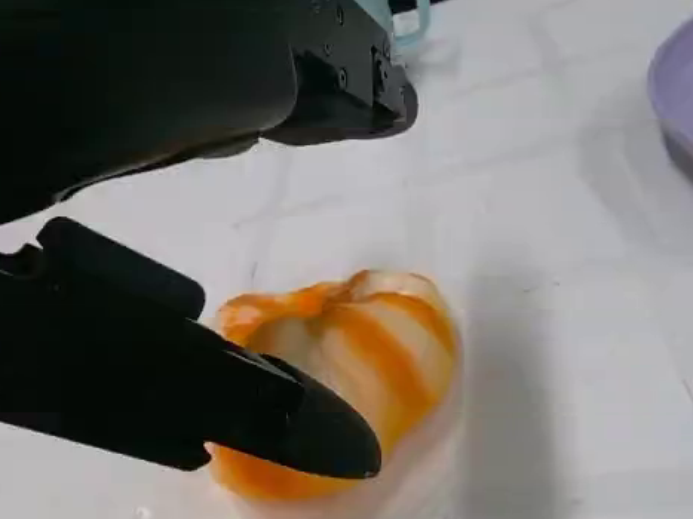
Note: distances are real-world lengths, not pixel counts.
[INFO] Distance (the spot at pixel column 284, row 291, the spot at pixel column 548, row 9): 30 cm
[INFO] sensor-to-spot at pixel column 437, row 257 distance: 28 cm
[INFO] the spot at pixel column 579, row 281 z distance from camera: 24 cm
[INFO] lens-to-spot at pixel column 284, row 291 distance: 29 cm
[INFO] depth offset the spot at pixel column 475, row 128 relative to the spot at pixel column 437, row 378: 14 cm
[INFO] depth to the spot at pixel column 548, row 9: 43 cm
[INFO] camera-to-spot at pixel column 239, row 229 distance: 35 cm
